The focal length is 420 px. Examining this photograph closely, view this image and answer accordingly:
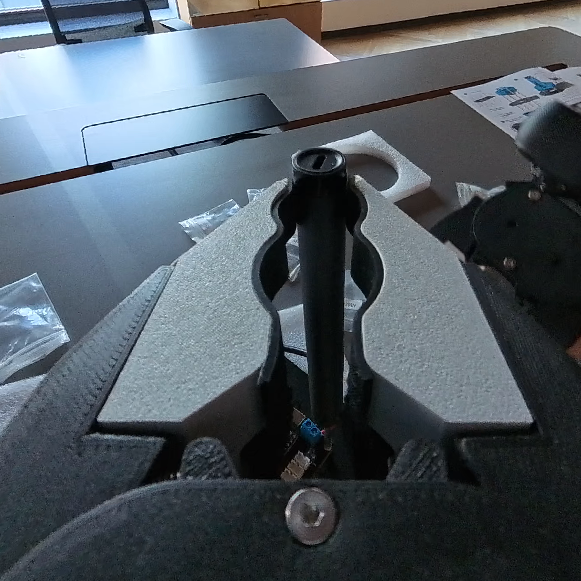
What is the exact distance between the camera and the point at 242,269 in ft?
0.315

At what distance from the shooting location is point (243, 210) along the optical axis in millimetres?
114

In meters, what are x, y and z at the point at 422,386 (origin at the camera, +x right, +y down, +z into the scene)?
(0.022, 0.015, 0.071)

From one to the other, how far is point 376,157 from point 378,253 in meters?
0.437

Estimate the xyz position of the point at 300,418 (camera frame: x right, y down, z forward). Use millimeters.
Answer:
(9, 72, 271)

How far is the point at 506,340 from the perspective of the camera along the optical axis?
7.6cm

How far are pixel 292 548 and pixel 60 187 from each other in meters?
0.508

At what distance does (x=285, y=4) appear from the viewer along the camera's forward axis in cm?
265.4

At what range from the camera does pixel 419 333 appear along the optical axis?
7.9 centimetres

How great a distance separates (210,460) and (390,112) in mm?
596

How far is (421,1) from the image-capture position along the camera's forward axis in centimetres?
333.1

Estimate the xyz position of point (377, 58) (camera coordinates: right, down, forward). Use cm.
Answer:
(15.8, -41.6, 68.2)

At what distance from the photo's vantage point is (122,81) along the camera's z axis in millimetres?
1444

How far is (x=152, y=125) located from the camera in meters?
0.553

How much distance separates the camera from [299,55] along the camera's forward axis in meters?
1.598
